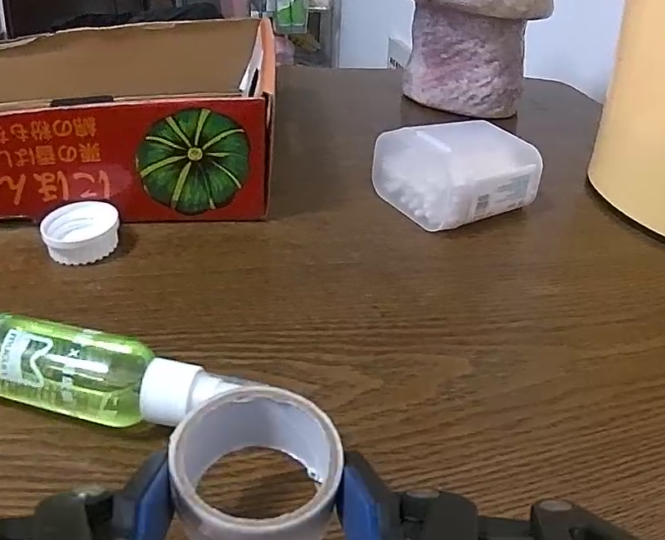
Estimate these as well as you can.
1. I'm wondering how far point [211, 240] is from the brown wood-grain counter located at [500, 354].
That's roughly 0.159 m.
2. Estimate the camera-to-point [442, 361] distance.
Depth: 0.254 m.
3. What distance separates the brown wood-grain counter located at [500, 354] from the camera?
The brown wood-grain counter located at [500, 354] sits about 0.260 m away.
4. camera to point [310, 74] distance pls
0.593 m from the camera.
